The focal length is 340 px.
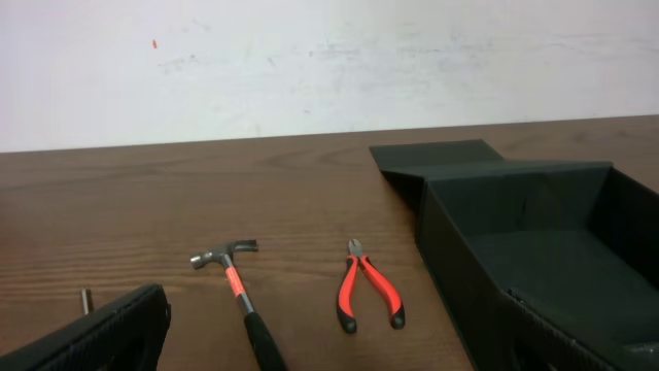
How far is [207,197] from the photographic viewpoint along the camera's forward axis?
44.6 cm

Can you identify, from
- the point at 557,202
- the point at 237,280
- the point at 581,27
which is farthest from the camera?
the point at 581,27

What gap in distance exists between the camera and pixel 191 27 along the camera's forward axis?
0.505 meters

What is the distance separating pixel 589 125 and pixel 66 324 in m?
0.814

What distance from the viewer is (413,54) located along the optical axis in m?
0.551

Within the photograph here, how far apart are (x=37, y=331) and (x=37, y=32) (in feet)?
1.483

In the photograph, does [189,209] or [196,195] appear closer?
[189,209]

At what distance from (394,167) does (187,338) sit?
34.4cm

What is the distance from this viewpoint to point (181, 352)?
0.260 meters

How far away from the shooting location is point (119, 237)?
1.247 ft

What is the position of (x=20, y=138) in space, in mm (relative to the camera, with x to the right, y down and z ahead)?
(-541, -83, 572)

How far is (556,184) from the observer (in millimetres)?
335

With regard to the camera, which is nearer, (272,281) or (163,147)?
(272,281)

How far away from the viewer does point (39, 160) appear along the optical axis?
0.556 m

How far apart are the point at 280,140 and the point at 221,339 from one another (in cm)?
38.5

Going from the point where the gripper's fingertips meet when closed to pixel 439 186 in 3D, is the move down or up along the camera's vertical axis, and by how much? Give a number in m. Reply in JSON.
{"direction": "up", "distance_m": 0.034}

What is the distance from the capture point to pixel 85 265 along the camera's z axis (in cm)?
34.4

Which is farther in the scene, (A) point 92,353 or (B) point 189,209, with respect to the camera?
(B) point 189,209

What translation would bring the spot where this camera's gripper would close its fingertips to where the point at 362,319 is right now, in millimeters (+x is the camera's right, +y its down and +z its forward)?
(27, 79, 186)

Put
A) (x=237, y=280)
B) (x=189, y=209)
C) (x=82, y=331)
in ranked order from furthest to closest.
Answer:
(x=189, y=209)
(x=237, y=280)
(x=82, y=331)

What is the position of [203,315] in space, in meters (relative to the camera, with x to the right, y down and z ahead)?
(-0.112, 0.112, 0.289)

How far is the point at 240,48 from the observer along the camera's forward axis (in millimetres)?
526

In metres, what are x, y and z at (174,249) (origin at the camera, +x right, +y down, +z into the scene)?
(-0.171, 0.069, 0.361)

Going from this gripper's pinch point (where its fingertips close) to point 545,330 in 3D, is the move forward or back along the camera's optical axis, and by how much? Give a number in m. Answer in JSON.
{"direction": "back", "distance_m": 0.022}

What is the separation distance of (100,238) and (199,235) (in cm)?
11.4

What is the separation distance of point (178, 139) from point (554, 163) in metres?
0.568

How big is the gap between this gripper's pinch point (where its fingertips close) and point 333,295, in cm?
21.9
